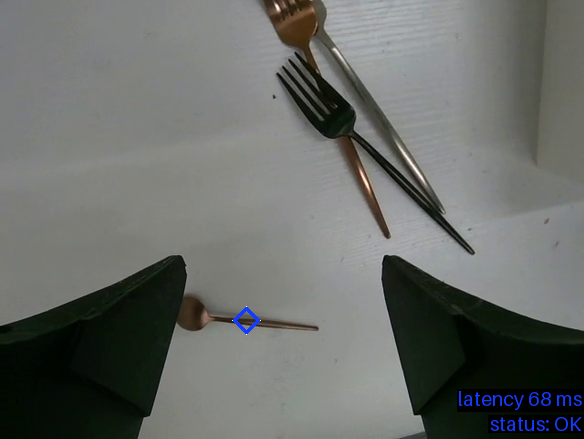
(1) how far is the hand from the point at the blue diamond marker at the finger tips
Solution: ~166 millimeters.
